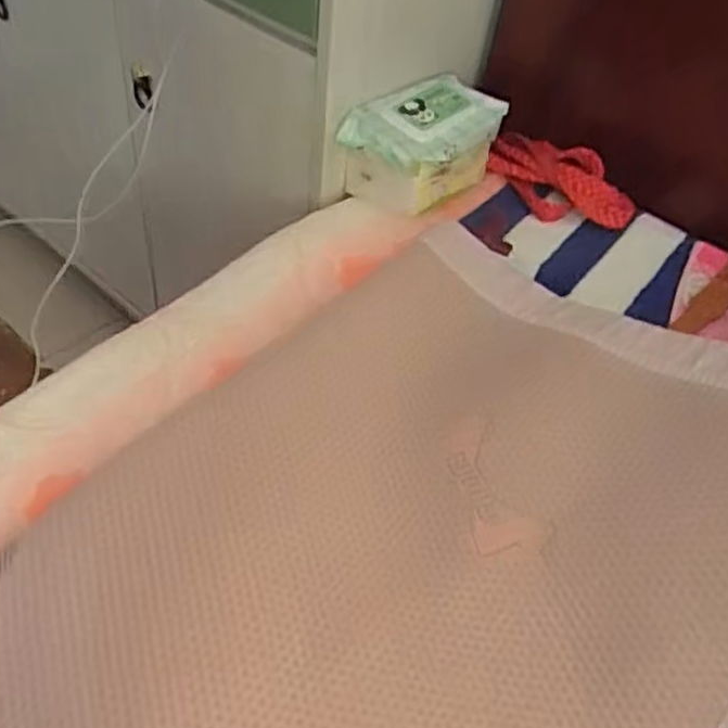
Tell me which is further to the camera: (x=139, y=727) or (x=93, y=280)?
(x=93, y=280)

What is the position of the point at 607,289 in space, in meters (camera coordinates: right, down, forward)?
(0.226, -0.070, 0.692)

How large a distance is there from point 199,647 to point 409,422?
209 millimetres

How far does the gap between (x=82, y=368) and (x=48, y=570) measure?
18.3 centimetres

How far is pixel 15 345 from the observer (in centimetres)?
72.7

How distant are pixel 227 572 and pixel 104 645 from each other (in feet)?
0.265

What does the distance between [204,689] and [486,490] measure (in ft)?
0.731

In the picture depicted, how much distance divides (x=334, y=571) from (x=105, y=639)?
0.468ft

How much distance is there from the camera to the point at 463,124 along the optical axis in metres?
0.719

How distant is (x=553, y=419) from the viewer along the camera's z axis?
0.549 metres

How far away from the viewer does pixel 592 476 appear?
1.701 feet

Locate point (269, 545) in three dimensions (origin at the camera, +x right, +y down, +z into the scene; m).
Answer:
(-0.062, 0.118, 0.492)

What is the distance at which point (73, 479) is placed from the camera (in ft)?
1.702

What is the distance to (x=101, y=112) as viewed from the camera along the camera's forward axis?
127.6 centimetres

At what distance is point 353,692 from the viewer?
446 millimetres

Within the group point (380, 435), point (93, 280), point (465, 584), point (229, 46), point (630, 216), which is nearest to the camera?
point (465, 584)

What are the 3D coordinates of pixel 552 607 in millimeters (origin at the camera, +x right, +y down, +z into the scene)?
(120, 154, 476)

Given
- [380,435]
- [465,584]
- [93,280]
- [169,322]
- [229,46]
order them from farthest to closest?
[93,280]
[229,46]
[169,322]
[380,435]
[465,584]

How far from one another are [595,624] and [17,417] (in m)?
0.433

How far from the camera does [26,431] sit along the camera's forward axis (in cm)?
55.8

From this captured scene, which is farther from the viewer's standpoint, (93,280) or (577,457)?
(93,280)

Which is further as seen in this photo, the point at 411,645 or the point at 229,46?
the point at 229,46

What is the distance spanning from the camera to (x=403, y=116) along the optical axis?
0.721 m
